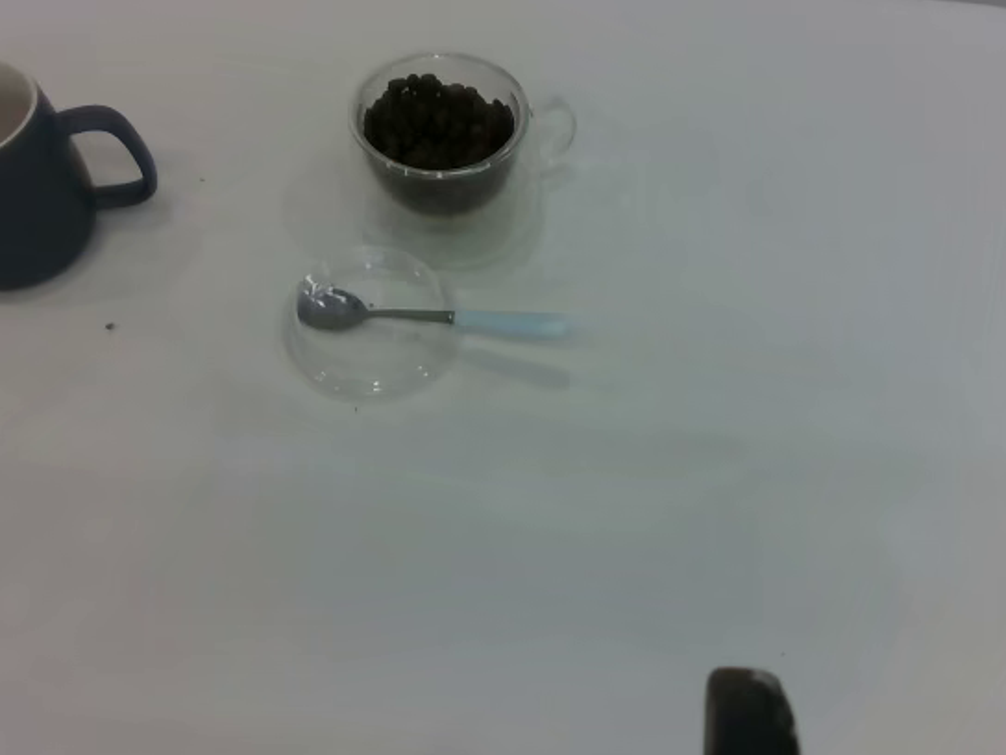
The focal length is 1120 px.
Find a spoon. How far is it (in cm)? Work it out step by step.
Position in the image: (324, 308)
Endpoints: (296, 307), (564, 318)
Apparent size = sqrt((564 - 296)**2 + (318 - 307)**2) = 268 px
True size ~ 13.6 cm
Depth = focal length * true size / apparent size = 1120 * 13.6 / 268 = 56.8 cm
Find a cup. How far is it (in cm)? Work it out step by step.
Position in the image: (431, 193)
Endpoints: (407, 57), (486, 202)
Apparent size = sqrt((486 - 407)**2 + (202 - 57)**2) = 165 px
True size ~ 8.6 cm
Depth = focal length * true size / apparent size = 1120 * 8.6 / 165 = 58.4 cm
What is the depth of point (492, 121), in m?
0.570
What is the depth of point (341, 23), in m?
0.686
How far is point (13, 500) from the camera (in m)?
0.507
